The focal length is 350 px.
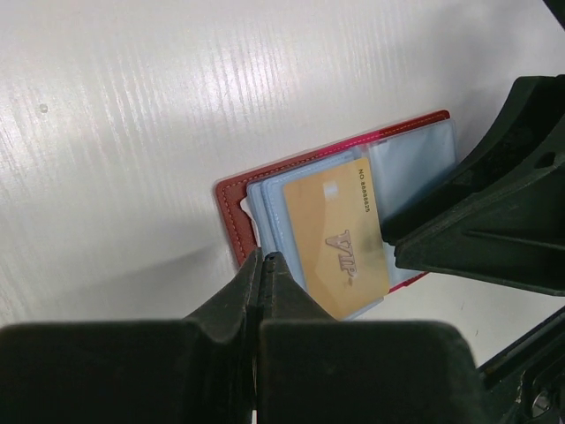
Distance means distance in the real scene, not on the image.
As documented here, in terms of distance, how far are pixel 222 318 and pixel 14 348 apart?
0.048 meters

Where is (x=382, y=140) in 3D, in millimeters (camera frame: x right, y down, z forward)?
(57, -44, 202)

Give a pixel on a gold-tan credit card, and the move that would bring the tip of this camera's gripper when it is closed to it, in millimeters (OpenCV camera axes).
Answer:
(334, 237), offset (33, -8, 37)

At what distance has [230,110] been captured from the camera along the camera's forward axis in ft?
0.538

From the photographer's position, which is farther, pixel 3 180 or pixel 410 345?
pixel 3 180

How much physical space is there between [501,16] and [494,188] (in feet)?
0.501

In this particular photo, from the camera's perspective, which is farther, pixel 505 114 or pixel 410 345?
pixel 505 114

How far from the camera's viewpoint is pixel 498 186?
6.42 inches

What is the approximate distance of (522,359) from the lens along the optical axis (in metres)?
0.326

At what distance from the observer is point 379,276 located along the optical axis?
0.206 meters

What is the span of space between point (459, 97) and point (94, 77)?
0.216 metres

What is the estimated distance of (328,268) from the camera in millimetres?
188

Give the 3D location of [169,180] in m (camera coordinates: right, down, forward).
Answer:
(-0.052, -0.016, 0.157)

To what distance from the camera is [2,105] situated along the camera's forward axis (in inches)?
4.97

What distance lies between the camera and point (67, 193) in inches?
5.50

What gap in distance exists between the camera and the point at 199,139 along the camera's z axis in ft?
0.523

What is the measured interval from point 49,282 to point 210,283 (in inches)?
2.69

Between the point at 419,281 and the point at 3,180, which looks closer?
the point at 3,180
